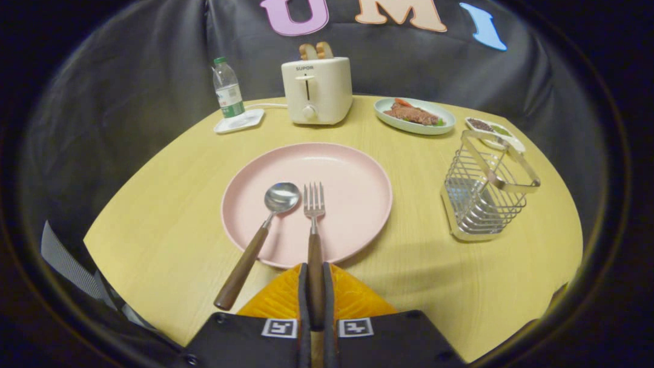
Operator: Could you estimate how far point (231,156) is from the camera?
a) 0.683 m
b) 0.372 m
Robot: b
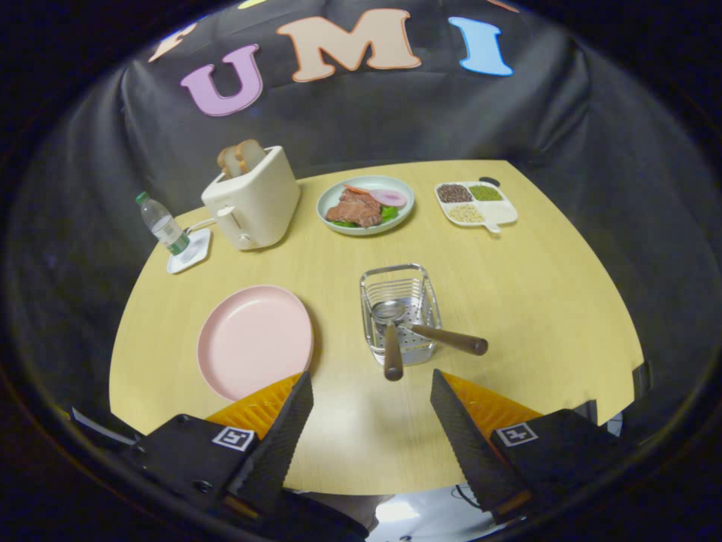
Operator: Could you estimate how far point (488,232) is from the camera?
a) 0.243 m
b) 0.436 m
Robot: b
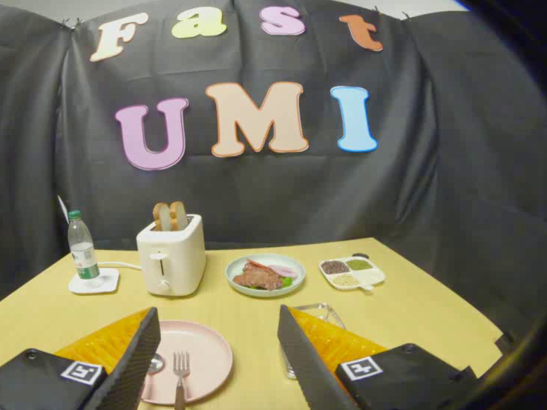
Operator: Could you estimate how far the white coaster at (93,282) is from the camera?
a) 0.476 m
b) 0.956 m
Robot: a
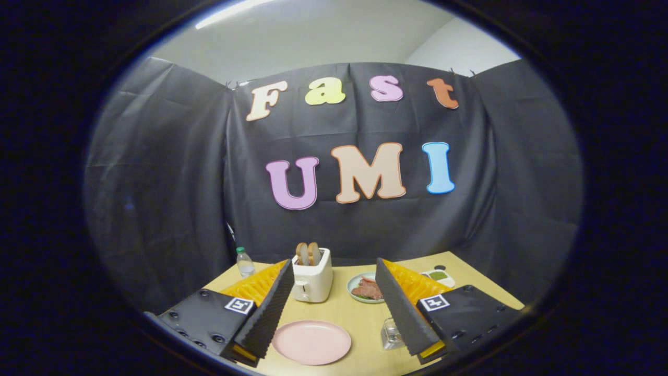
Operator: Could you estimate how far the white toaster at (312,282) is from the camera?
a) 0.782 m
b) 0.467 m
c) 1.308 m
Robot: b
